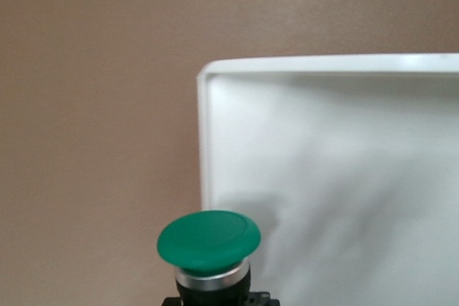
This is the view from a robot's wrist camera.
(1) Can the hand, opened 8 cm, get around the green-capped button?
A) No B) Yes
Solution: B)
